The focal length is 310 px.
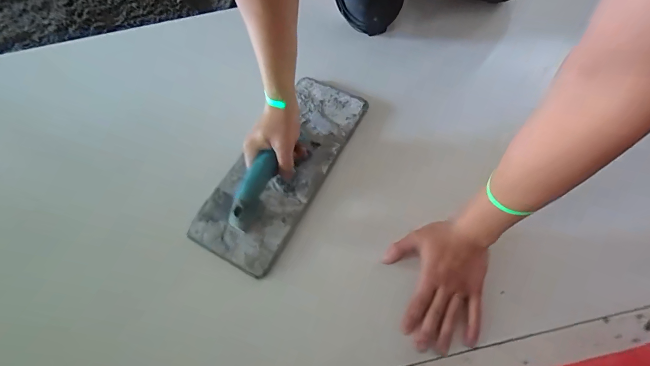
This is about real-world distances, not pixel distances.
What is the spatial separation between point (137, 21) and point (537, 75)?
41.54 inches

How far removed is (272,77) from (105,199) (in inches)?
22.96

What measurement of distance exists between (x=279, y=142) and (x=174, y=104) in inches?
20.33

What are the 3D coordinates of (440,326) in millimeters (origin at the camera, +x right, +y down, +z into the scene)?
(147, 181, 390)

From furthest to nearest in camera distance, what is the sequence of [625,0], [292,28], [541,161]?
[292,28] → [541,161] → [625,0]

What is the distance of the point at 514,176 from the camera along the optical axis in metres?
0.317

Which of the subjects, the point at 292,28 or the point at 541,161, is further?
the point at 292,28

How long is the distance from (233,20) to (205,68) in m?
0.165

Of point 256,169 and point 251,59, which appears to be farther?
point 251,59

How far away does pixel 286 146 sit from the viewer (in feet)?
1.401

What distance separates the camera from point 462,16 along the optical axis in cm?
68.4

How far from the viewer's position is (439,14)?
27.20 inches

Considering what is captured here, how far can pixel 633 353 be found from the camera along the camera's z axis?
379mm

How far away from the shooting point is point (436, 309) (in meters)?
0.394

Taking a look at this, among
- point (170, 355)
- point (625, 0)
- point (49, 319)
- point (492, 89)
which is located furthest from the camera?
point (492, 89)

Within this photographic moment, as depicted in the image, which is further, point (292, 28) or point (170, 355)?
point (170, 355)

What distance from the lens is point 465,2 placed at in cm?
67.4

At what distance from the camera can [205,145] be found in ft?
2.924

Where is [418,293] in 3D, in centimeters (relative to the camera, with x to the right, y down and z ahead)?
(12.3, 14.5, 40.4)

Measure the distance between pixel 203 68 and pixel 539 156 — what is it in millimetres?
813

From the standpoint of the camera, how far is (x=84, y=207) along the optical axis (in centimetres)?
70.1

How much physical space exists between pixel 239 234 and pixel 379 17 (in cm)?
45.8

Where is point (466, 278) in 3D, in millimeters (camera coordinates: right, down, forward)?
(186, 126, 405)
